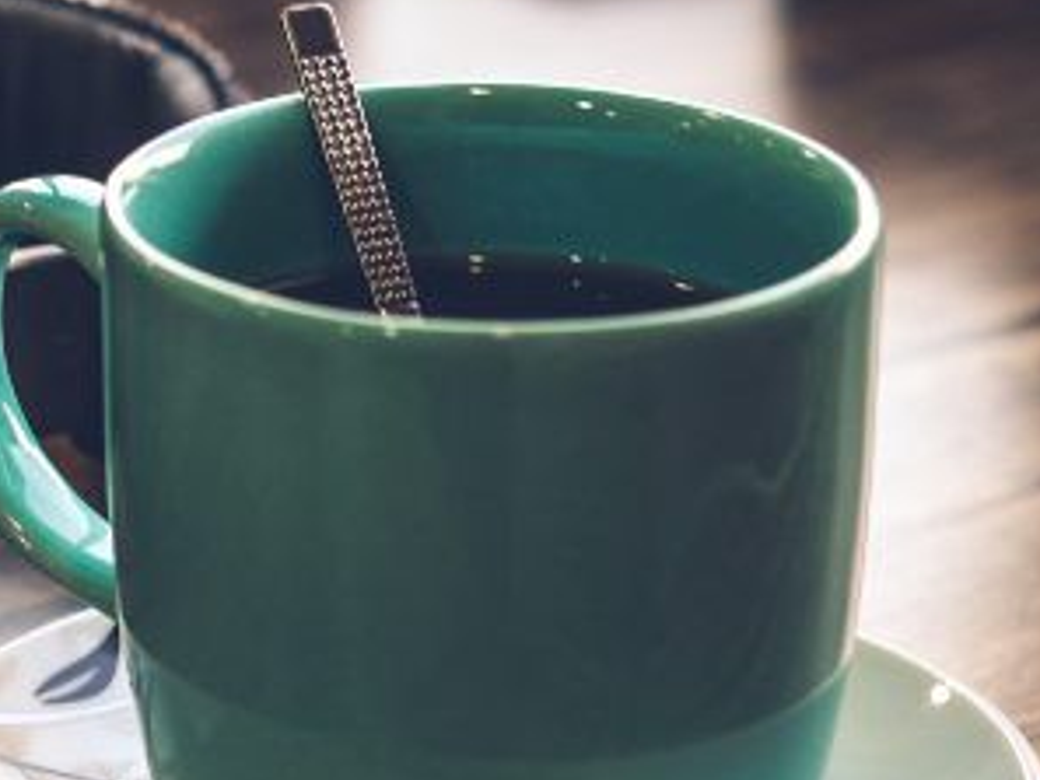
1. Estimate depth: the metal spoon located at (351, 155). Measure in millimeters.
The depth of the metal spoon located at (351, 155) is 627 mm.
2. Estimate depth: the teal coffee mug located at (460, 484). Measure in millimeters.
The depth of the teal coffee mug located at (460, 484) is 569 mm.
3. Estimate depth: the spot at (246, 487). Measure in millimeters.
The depth of the spot at (246, 487) is 583 mm.
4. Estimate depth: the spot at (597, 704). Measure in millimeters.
The depth of the spot at (597, 704) is 581 mm.
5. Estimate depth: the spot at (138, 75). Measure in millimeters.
The depth of the spot at (138, 75) is 798 mm.
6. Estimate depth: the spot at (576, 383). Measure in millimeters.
The depth of the spot at (576, 383) is 562 mm.
